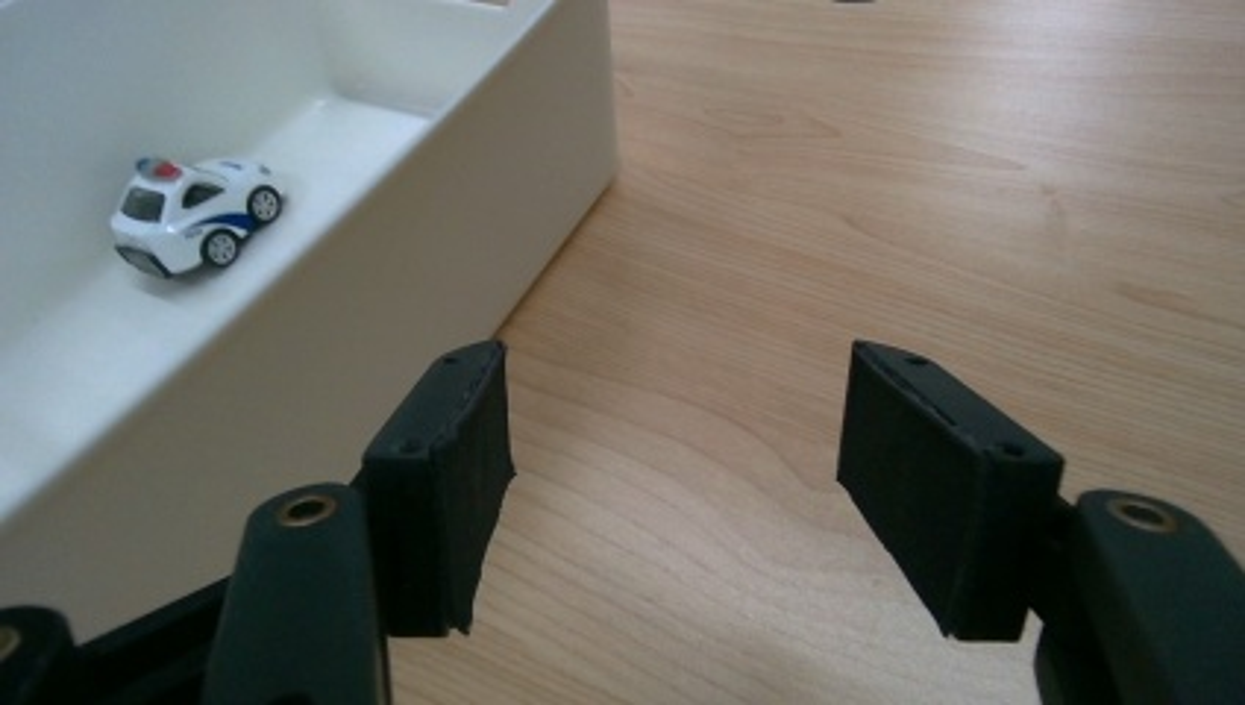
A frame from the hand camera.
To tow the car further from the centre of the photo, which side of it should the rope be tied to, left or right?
Left.
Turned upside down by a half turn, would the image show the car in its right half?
Yes.
